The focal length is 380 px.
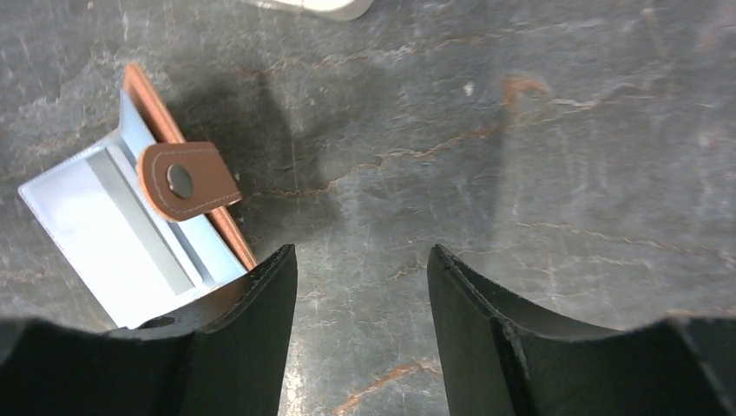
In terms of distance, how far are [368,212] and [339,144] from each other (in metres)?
0.037

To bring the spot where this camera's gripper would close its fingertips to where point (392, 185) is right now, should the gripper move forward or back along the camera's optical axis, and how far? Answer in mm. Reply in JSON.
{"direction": "forward", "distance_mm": 36}

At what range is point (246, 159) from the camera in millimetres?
194

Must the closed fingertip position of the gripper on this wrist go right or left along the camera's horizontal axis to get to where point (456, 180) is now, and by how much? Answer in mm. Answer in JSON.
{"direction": "right", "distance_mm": 45}

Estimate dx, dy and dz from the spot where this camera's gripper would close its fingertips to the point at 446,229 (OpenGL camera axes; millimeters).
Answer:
(42, 7, -37)

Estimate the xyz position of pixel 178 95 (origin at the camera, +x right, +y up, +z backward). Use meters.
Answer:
(-0.096, 0.058, -0.191)

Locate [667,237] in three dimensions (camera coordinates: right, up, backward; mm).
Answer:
(139, -13, -171)

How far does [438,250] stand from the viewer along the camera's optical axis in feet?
0.445

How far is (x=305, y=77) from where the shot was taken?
0.178 m

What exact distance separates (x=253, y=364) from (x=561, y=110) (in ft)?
0.515

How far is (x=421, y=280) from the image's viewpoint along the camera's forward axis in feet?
0.647

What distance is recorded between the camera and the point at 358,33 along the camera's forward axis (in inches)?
6.62

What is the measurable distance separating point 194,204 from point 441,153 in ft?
0.367

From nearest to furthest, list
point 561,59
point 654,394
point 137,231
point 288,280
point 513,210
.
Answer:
point 654,394 → point 288,280 → point 561,59 → point 513,210 → point 137,231

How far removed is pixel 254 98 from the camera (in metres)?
0.185

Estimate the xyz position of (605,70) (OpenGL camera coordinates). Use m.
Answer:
(0.101, 0.058, -0.156)

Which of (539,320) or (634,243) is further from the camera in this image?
(634,243)

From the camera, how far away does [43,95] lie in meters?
0.204

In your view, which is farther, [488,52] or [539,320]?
[488,52]

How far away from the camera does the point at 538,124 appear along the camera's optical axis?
0.546 ft

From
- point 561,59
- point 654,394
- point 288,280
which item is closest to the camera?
point 654,394

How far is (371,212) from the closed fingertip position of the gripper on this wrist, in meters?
0.044

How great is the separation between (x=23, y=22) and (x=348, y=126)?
179 millimetres

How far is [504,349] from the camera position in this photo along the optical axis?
0.068 meters

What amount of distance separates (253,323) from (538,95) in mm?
148
